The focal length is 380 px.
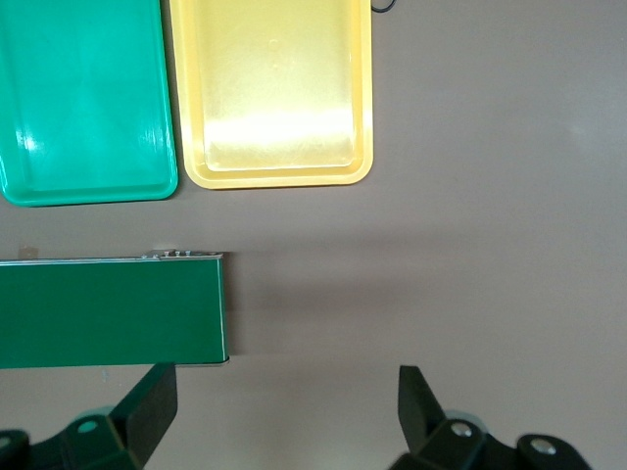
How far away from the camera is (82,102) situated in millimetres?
538

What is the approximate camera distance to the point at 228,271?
0.581m

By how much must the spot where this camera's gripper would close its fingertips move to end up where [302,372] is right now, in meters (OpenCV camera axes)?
(-0.011, 0.159, 0.445)

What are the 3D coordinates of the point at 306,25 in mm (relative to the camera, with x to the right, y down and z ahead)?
(-14, -294, 526)

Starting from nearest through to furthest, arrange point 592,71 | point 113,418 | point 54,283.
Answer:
point 113,418
point 54,283
point 592,71

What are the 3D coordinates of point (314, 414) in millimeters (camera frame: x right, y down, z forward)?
(-2, 294, 622)

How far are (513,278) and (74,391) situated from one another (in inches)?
28.50

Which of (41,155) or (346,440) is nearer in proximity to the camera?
(41,155)

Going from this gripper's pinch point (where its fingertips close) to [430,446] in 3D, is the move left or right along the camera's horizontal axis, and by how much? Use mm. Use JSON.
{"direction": "right", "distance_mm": 41}

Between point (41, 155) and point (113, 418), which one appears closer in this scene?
point (113, 418)

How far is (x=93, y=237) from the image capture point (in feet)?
1.868

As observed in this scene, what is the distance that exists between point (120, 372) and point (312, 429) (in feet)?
1.062

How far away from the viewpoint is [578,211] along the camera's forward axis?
1.887 ft

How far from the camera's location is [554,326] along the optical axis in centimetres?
60.4

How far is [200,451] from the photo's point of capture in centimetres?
62.9

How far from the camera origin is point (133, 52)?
1.732 feet

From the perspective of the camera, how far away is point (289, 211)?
568 millimetres

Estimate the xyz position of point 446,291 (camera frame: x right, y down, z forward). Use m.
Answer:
(0.203, 0.086, 0.591)

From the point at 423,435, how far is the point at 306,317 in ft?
1.599

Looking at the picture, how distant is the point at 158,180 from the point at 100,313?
0.203 metres

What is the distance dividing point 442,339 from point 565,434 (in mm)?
279

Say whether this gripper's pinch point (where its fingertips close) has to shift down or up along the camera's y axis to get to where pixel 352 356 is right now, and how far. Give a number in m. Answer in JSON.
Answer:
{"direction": "down", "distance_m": 0.133}

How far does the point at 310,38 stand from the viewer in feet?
1.735

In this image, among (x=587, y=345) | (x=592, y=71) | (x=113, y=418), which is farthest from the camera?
(x=587, y=345)

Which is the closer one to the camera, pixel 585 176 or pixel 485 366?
pixel 585 176

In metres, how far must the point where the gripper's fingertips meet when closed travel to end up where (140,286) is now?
0.418

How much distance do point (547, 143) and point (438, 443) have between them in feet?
1.925
